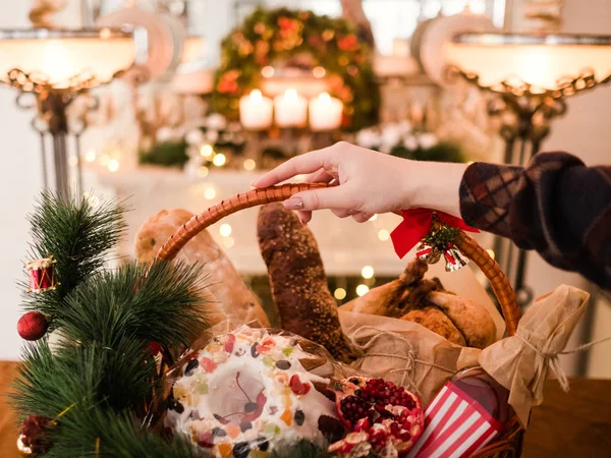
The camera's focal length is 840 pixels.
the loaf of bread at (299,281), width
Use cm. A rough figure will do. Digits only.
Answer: 7
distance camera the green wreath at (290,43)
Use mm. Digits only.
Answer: 2022
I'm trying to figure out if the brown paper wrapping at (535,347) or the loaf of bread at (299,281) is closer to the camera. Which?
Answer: brown paper wrapping
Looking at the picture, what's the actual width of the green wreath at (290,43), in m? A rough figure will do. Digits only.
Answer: 0.37
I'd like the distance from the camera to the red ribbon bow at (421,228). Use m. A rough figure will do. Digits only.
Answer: 0.84
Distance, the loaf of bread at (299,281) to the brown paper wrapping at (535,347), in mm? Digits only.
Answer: 297
